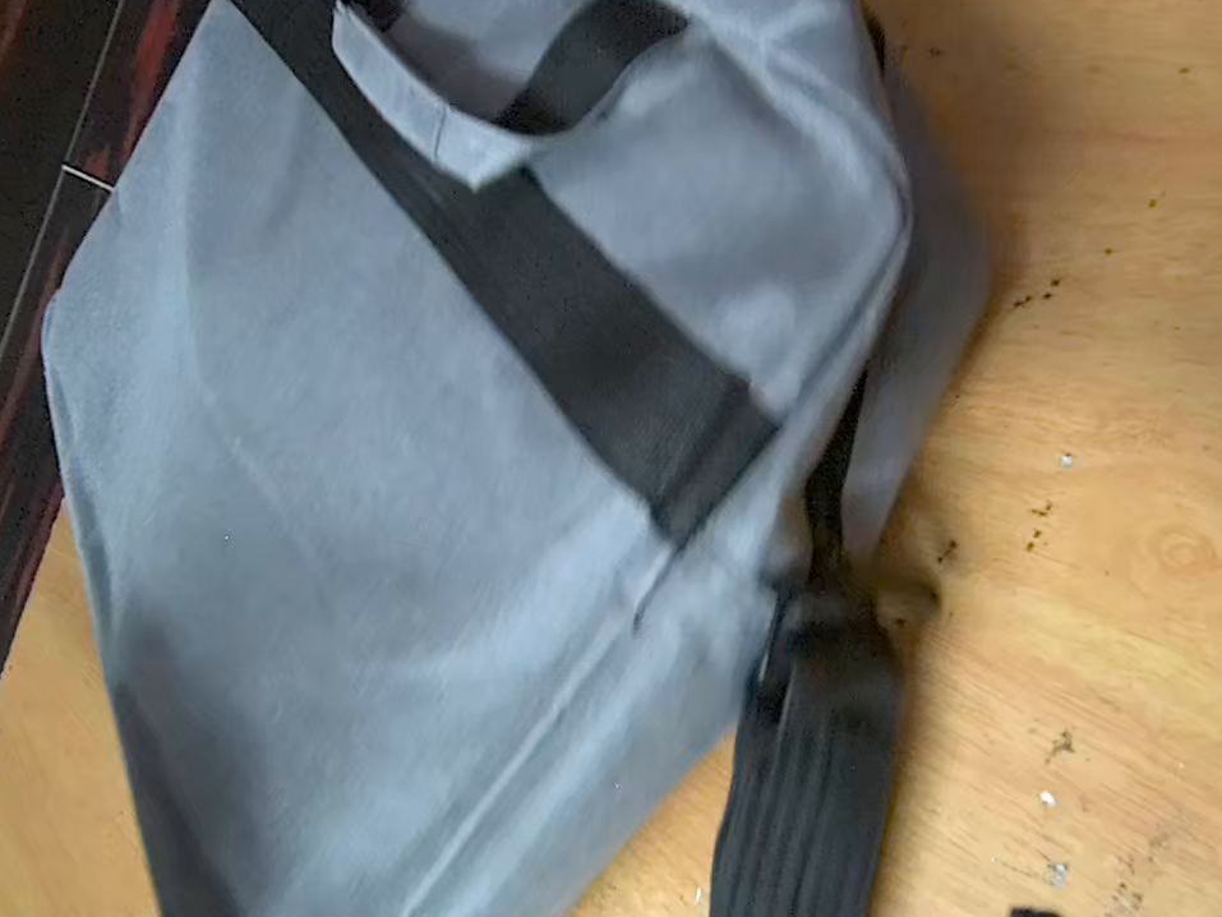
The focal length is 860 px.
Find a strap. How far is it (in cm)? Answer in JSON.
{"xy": [802, 847], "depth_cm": 20.3}
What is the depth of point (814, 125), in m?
0.20
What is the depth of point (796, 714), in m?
0.20
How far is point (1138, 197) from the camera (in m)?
0.21
